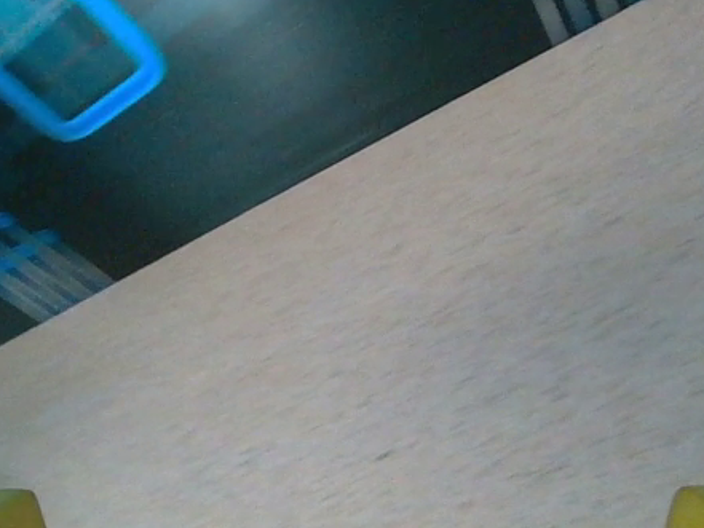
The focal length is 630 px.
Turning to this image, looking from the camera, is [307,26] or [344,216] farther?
[344,216]

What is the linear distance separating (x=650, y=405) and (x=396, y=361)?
0.483 feet

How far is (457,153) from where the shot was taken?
18.22 inches

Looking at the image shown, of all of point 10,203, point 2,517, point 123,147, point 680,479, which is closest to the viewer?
point 2,517

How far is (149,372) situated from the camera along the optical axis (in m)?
0.530

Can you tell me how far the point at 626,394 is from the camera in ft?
0.947

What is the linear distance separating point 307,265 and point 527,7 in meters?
0.247

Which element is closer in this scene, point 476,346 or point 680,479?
point 680,479

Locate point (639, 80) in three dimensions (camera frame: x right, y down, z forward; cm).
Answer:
(18.3, -11.7, 40.2)

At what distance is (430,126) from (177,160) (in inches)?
8.73

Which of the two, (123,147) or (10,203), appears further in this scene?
(10,203)

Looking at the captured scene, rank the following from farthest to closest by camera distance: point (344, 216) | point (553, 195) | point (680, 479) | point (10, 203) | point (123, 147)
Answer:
1. point (10, 203)
2. point (123, 147)
3. point (344, 216)
4. point (553, 195)
5. point (680, 479)

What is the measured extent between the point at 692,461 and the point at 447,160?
0.272 meters

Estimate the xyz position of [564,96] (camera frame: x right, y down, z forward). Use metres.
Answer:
(0.146, -0.115, 0.434)

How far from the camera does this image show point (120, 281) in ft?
2.174

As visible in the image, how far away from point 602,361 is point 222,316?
0.311 metres

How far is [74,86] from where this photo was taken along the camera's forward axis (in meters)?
0.501

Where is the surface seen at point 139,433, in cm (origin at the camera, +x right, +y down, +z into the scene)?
(-16.8, 13.4, 48.7)

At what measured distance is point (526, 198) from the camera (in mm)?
398

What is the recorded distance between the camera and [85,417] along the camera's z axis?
0.549 metres

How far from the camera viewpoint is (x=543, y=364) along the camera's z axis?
0.322 metres

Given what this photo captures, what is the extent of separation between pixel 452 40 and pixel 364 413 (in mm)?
282

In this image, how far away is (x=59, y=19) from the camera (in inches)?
18.15
